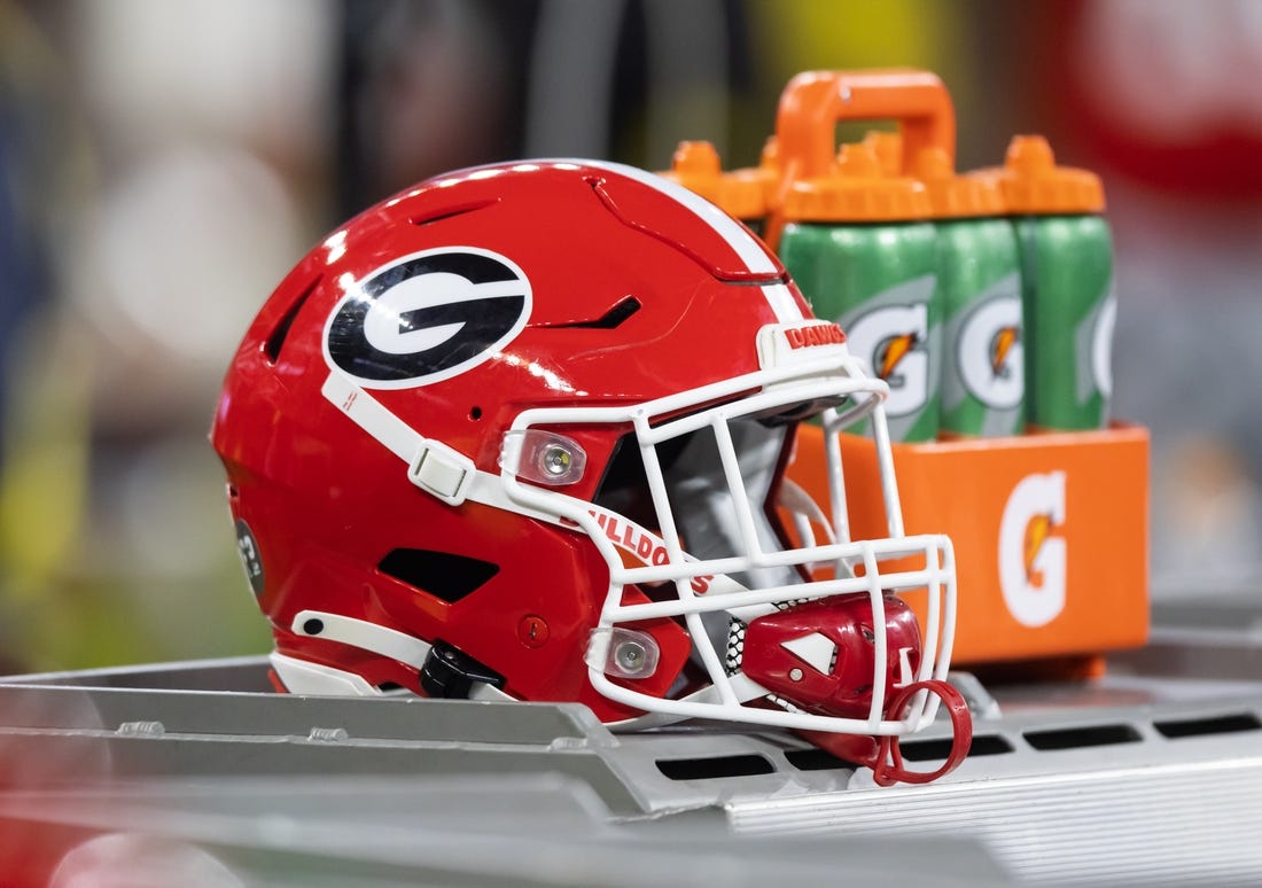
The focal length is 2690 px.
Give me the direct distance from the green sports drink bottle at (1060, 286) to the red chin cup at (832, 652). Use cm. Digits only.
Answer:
29
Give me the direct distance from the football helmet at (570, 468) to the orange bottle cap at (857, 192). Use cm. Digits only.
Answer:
24
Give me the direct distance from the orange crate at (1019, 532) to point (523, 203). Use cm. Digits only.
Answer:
32
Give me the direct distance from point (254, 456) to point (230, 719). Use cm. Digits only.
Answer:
12
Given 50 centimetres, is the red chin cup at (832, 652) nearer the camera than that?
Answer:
no
